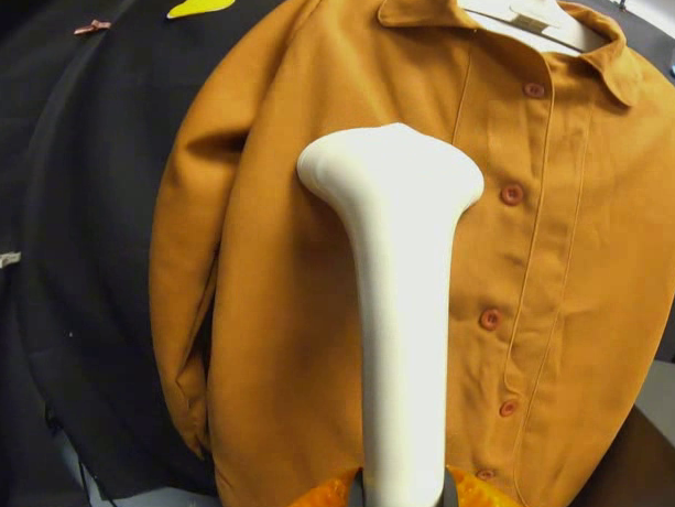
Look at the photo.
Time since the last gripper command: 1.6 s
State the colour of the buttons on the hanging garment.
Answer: The buttons are a reddish-brown colour.
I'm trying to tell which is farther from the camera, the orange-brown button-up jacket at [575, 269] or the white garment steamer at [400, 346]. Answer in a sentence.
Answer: Between the orange-brown button-up jacket at [575, 269] and the white garment steamer at [400, 346], the one lying at greater depth is the orange-brown button-up jacket.
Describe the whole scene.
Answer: An orange-brown garment with a collar and a row of buttons hangs in front of a dark background. A white tool with a wide, flared head is held up in front of it, with bits of orange visible at the bottom edge. A small yellow item is visible near the top left.
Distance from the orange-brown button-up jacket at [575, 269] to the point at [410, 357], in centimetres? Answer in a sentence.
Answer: The segment joining the point at [410, 357] and the orange-brown button-up jacket at [575, 269] has a length of 18.4 centimetres.
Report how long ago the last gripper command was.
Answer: 1.6 s
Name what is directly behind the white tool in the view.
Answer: The orange-brown buttoned garment
